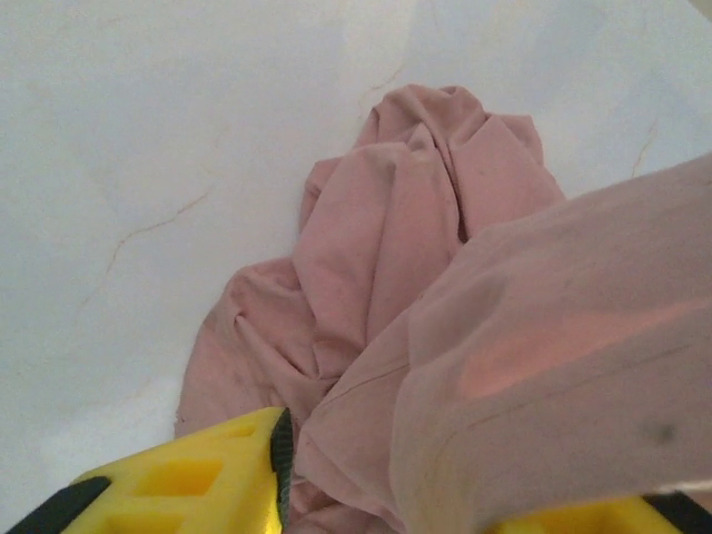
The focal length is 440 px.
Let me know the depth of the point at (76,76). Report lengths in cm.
roughly 36.6 cm
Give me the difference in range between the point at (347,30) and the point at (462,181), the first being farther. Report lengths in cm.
roughly 12.0 cm
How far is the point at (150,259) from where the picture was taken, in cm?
roughly 31.4 cm
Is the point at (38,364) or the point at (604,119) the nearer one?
the point at (38,364)
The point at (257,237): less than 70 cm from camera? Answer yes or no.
yes
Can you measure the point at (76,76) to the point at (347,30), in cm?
roughly 24.9 cm
